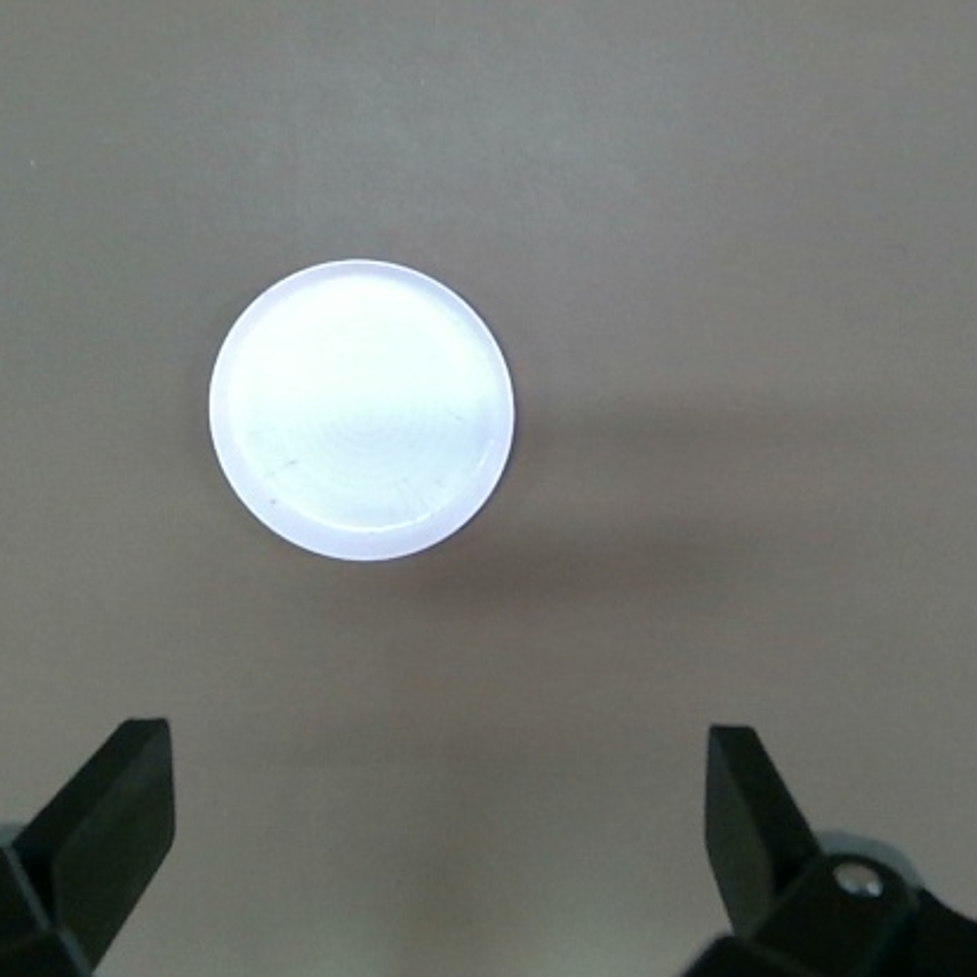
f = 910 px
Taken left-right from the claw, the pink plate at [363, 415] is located 7 cm left.
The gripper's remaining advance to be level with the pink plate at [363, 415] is 40 cm.
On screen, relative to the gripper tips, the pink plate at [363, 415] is higher.
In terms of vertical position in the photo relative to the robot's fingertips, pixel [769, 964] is further down.
